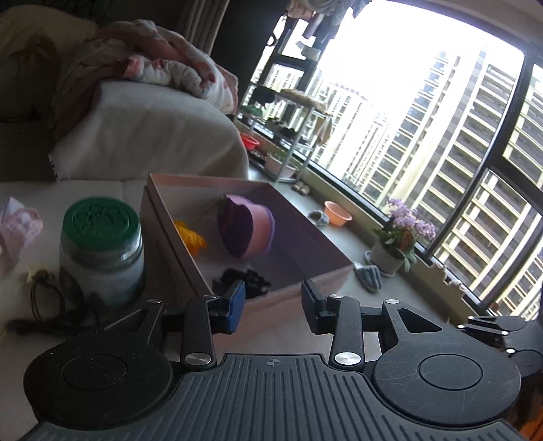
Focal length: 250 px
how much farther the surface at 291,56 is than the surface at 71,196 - 2.23 meters.
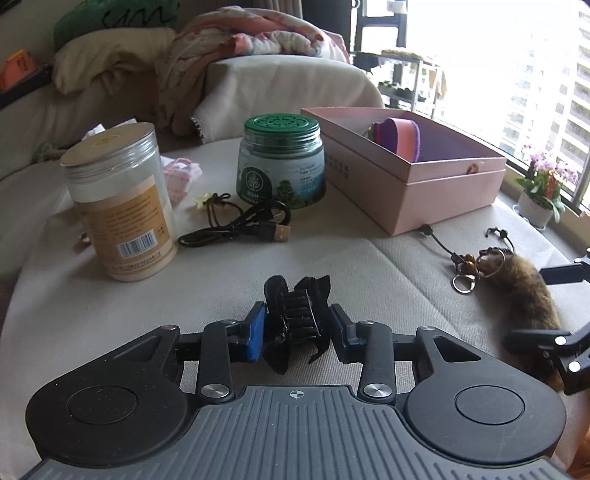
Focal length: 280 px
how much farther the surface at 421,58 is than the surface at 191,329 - 1.38 meters.
